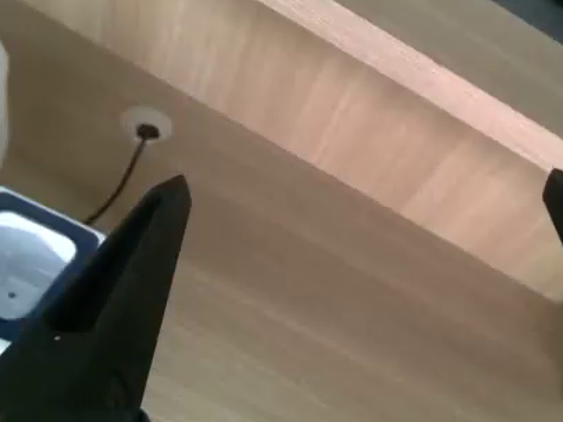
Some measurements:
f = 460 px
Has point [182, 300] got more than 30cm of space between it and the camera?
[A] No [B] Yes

B

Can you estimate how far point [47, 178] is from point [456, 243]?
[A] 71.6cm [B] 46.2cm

B

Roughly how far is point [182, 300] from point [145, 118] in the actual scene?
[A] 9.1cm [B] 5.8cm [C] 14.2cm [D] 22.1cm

D

